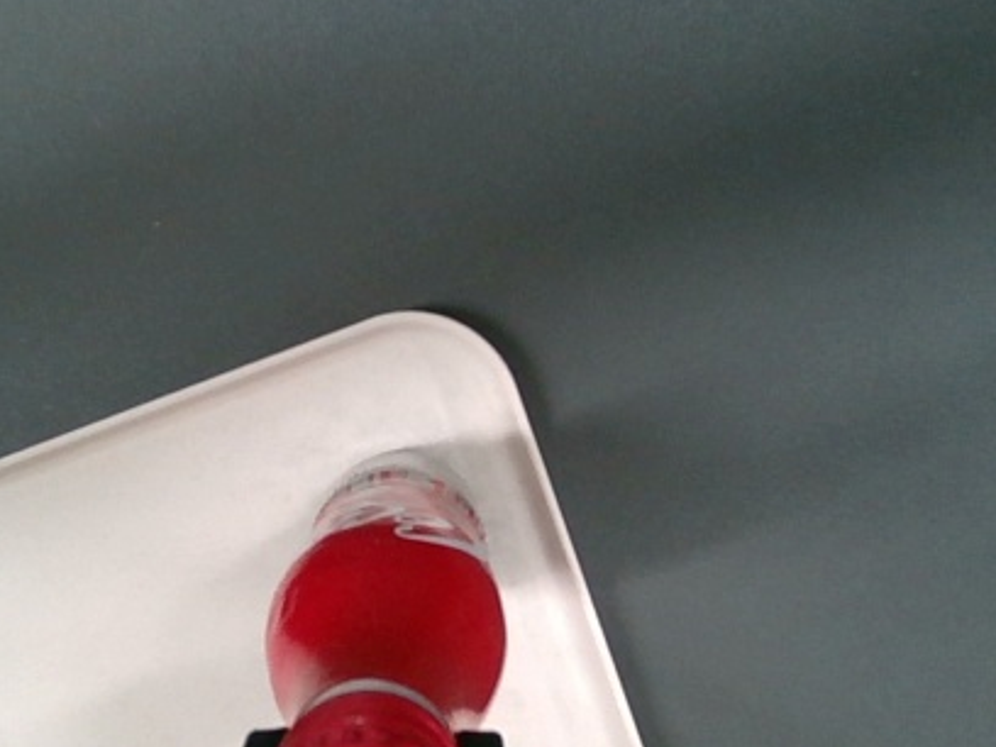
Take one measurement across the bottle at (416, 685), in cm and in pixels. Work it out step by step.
Physical size ≈ 4.2 cm
Edge pixels: (274, 685), (494, 685)
Apparent size = 494 − 274 = 220 px
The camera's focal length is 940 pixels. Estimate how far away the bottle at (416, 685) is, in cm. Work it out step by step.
Depth = focal length × physical size / apparent size = 940 × 4.2 / 220 = 17.9 cm
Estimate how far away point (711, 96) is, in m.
0.28
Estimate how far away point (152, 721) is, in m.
0.32
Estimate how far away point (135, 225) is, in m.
0.29
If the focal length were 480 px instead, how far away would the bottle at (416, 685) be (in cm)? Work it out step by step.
Depth = focal length × physical size / apparent size = 480 × 4.2 / 220 = 9.2 cm
